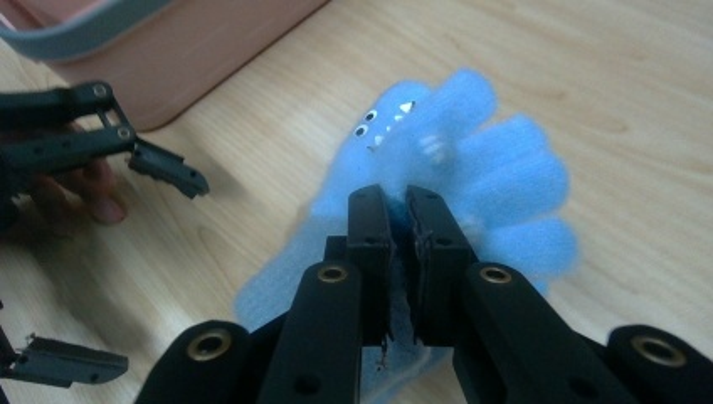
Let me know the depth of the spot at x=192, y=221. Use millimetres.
approximately 226 mm
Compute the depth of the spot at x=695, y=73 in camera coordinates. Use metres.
approximately 0.243 m
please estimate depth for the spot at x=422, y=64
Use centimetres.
approximately 26.7 cm
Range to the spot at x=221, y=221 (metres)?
approximately 0.224 m
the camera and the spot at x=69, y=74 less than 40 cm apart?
yep
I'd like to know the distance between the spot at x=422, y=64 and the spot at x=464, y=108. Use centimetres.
approximately 16.3 cm
